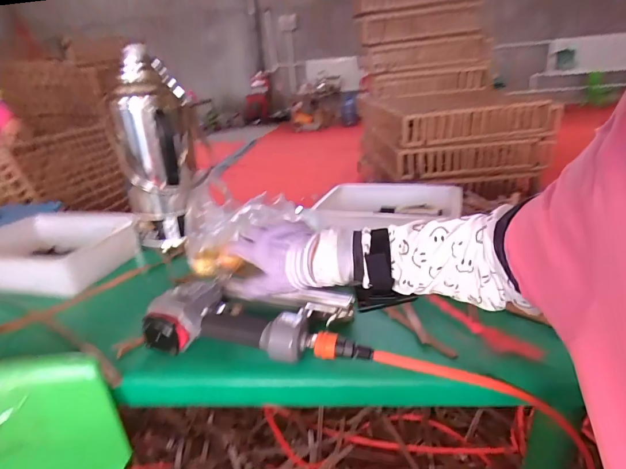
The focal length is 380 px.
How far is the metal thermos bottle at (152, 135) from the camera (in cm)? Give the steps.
Edges: (139, 43), (173, 248)
Real size ≈ 40.1 cm
Apparent size = sqrt((173 - 139)^2 + (248 - 43)^2) = 208 px
Distance = focal length * real size / apparent size = 380 * 40.1 / 208 = 73.3 cm
